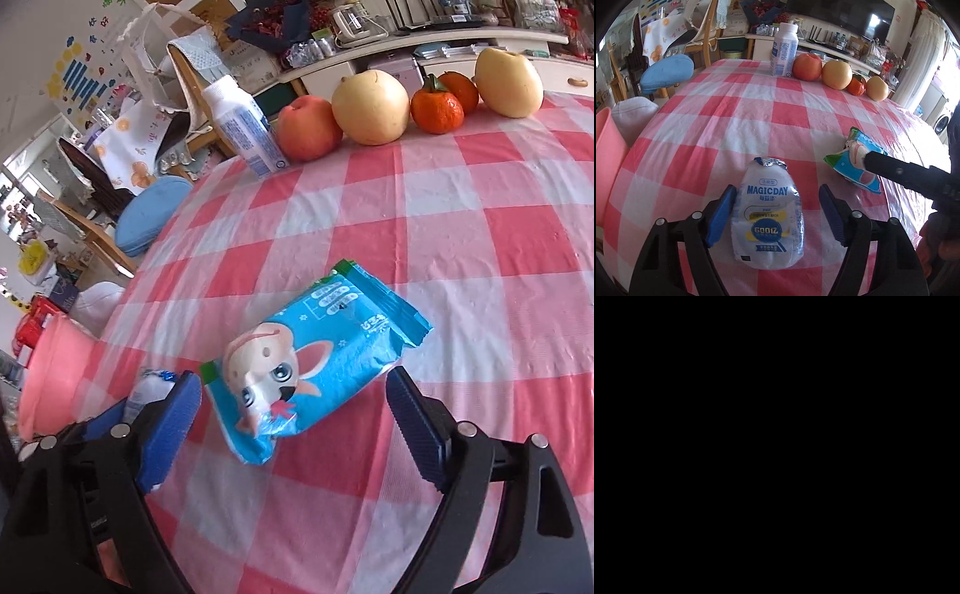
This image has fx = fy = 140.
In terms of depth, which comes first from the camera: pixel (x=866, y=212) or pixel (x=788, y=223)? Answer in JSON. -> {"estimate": "pixel (x=788, y=223)"}
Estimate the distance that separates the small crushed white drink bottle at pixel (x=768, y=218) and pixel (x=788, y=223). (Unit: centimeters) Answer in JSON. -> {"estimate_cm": 1.4}
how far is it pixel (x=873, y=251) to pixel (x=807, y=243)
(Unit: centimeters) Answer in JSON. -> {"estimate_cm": 8.5}
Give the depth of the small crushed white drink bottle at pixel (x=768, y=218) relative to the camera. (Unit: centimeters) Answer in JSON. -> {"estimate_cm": 8.5}
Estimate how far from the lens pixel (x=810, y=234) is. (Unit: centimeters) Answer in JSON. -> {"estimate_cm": 10.8}
